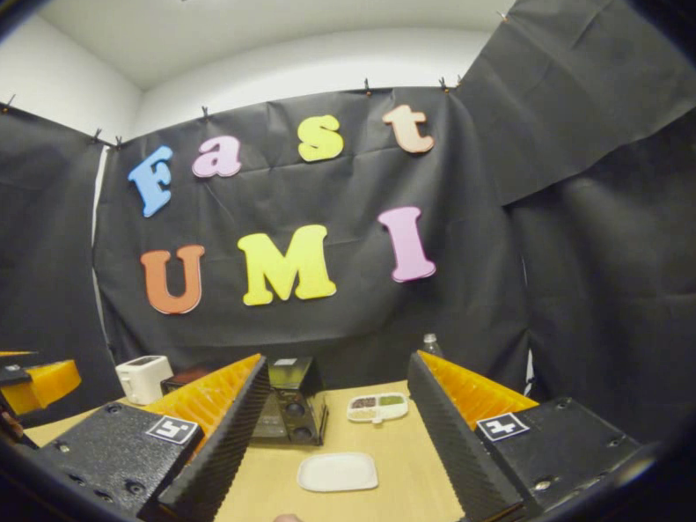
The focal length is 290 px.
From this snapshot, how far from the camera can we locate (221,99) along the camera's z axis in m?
1.378

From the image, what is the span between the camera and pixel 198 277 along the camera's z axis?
1026mm

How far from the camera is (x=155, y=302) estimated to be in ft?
3.269

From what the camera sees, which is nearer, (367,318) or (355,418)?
(355,418)

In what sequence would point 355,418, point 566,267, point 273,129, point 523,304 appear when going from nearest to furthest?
1. point 355,418
2. point 566,267
3. point 523,304
4. point 273,129

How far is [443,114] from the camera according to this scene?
44.28 inches

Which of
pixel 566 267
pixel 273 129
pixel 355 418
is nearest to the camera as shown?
pixel 355 418

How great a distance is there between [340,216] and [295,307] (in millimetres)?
433

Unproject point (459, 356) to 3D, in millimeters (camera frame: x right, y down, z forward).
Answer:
(441, 430, 983)

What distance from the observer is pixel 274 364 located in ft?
2.267

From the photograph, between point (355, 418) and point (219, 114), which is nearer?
point (355, 418)

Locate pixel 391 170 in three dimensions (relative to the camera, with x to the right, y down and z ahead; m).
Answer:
(0.182, -0.422, 1.095)

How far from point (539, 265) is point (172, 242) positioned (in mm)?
1489

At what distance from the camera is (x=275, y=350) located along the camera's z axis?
993mm

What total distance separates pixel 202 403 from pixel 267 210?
105.8 cm

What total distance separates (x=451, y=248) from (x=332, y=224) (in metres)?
0.486

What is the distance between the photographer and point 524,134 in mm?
782

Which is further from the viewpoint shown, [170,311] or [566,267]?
[170,311]

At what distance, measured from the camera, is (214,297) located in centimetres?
102.0

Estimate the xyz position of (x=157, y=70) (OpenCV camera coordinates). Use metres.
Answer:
(-1.526, -1.722, 1.320)

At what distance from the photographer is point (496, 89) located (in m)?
0.835

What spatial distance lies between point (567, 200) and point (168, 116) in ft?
7.361

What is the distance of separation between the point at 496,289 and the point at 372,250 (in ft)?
1.746
